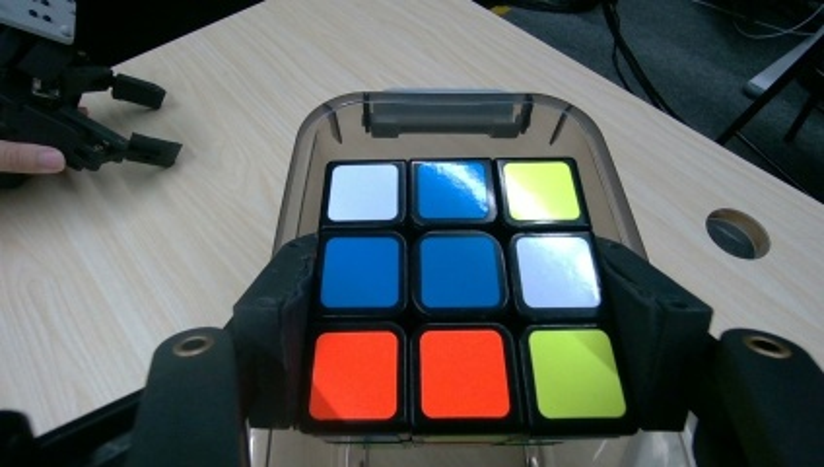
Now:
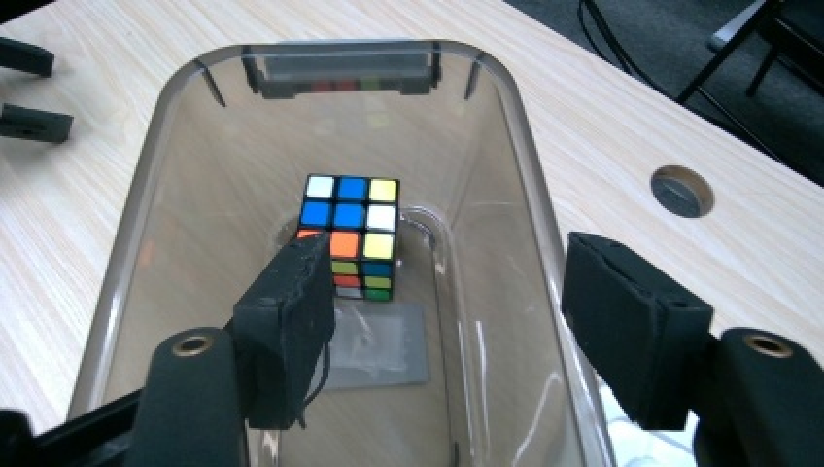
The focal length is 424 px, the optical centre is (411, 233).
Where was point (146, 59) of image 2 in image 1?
[240, 95]
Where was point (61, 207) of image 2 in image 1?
[168, 223]
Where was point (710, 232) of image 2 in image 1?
[767, 274]
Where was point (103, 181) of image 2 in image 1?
[204, 202]
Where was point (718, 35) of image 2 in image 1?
[754, 82]
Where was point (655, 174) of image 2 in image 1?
[710, 216]
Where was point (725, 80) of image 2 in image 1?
[762, 126]
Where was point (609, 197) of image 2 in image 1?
[666, 236]
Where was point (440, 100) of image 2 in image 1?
[526, 143]
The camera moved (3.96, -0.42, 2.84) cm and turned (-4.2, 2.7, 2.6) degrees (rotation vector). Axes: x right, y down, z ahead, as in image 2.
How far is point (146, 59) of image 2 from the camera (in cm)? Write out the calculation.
Match in image 1: (240, 95)
Lens distortion: small
With the camera's turn undone = (240, 95) rotated by (4.2, -2.7, -2.6) degrees = (204, 65)
Shift in x = 204 - 146 = 58 px
Pixels from centre = 204 - 411 = -207 px
Depth = (focal length · move right - pixels from centre · move ahead) / shift = (424 · 3.96 - (-207) · 2.84) / 58 = (1679.04 - (-587.88)) / 58 = 2266.92 / 58 = 39.1 cm
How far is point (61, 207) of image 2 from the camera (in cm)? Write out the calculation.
Match in image 1: (168, 223)
Lens distortion: small
With the camera's turn undone = (168, 223) rotated by (4.2, -2.7, -2.6) degrees = (139, 203)
Shift in x = 139 - 61 = 78 px
Pixels from centre = 139 - 411 = -272 px
Depth = (focal length · move right - pixels from centre · move ahead) / shift = (424 · 3.96 - (-272) · 2.84) / 78 = (1679.04 - (-772.48)) / 78 = 2451.52 / 78 = 31.4 cm
